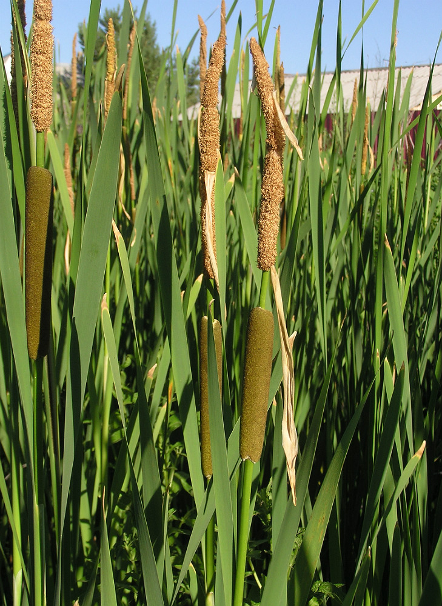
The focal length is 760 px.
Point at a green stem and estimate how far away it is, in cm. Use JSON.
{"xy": [210, 556], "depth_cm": 62.8}
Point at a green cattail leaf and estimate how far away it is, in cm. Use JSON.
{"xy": [89, 285], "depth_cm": 51.7}
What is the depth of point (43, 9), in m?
0.516
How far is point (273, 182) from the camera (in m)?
0.494
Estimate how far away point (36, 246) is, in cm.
52.0
